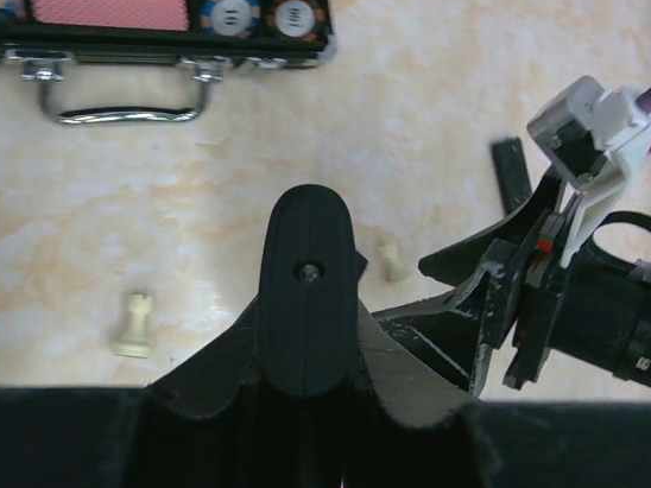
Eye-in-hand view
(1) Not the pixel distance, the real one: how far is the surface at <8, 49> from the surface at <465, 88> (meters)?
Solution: 0.389 m.
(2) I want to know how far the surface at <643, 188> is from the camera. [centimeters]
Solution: 68.6 cm.
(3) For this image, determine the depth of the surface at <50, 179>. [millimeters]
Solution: 298 mm.
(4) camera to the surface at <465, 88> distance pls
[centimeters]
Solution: 49.9 cm.
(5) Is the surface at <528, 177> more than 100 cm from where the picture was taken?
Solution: No.
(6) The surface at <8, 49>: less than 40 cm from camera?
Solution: Yes.
